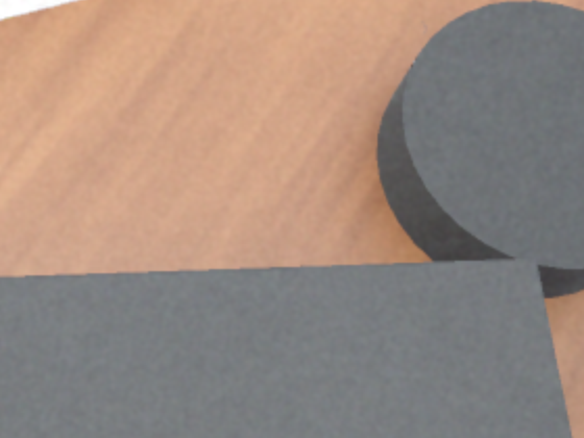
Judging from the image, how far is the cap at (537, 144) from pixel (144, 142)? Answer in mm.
70

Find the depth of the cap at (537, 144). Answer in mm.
211

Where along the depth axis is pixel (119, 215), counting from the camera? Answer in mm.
204

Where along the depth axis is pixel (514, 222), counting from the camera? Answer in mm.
204

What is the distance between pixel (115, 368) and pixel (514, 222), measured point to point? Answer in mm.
91

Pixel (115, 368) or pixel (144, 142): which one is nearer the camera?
pixel (115, 368)

